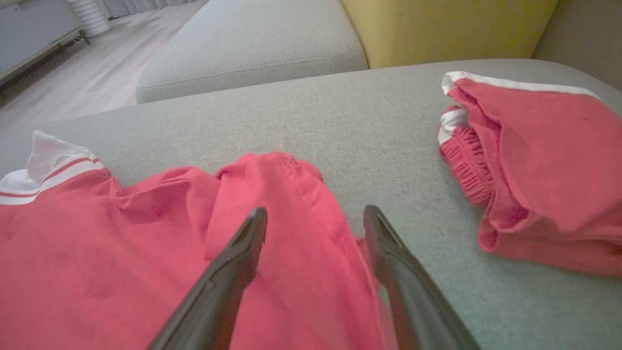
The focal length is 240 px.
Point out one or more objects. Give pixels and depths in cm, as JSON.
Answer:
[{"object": "garment", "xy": [146, 253], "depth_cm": 15.7}]

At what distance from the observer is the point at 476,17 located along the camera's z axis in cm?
39.4

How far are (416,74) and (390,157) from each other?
19.0 cm

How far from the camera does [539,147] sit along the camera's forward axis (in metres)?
0.16

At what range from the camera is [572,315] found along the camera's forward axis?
135mm

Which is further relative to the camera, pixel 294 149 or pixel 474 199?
pixel 294 149

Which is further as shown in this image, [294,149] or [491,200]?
[294,149]

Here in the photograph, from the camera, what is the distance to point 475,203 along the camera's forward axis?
163mm

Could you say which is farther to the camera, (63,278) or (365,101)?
(365,101)

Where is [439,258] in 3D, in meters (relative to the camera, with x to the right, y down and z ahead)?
(0.089, 0.044, 0.164)

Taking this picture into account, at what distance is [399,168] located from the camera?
21.4cm

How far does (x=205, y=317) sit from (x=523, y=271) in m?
0.19

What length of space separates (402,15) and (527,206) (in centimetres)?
43.2

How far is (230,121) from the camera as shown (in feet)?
0.98

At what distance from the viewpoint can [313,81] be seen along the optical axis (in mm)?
355

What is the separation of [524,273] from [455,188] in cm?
7.4

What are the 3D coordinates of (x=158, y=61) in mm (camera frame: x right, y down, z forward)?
(-374, -328, 573)

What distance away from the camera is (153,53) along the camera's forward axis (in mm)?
1750
